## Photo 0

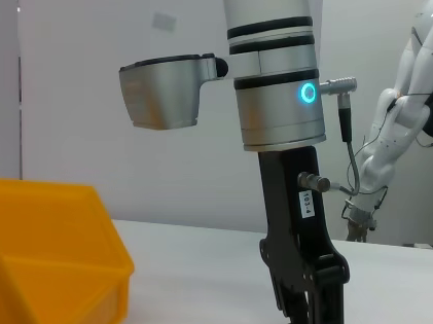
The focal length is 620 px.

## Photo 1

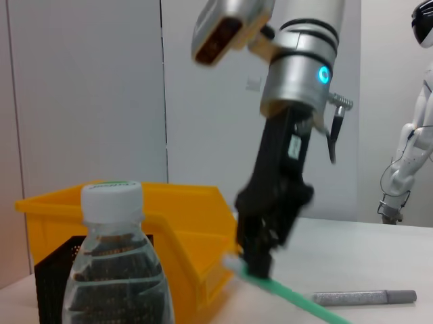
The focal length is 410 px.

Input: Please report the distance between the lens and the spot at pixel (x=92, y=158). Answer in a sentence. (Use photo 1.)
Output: In camera coordinates, the spot at pixel (x=92, y=158) has a depth of 0.681 metres.
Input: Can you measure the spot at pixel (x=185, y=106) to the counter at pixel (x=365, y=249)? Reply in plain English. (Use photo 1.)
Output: Straight-line distance, the spot at pixel (x=185, y=106) to the counter at pixel (x=365, y=249): 0.474 metres.
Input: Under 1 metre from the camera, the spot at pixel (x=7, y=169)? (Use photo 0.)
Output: Yes.
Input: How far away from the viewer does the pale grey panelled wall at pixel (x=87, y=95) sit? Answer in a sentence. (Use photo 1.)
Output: Seen from the camera, the pale grey panelled wall at pixel (x=87, y=95) lies at a depth of 0.669 metres.
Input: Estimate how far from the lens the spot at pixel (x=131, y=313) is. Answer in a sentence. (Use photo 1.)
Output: From the lens, the spot at pixel (x=131, y=313) is about 0.210 metres away.
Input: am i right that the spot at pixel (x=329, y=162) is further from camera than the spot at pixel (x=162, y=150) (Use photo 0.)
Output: Yes.
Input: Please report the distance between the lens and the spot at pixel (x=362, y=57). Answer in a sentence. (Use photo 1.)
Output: From where the picture was taken, the spot at pixel (x=362, y=57) is about 2.395 metres away.
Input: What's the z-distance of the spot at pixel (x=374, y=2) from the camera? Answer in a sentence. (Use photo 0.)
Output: From where the picture was taken, the spot at pixel (x=374, y=2) is about 2.433 metres away.
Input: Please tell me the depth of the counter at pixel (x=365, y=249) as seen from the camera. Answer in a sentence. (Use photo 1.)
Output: Relative to the camera, the counter at pixel (x=365, y=249) sits at a depth of 0.619 metres.
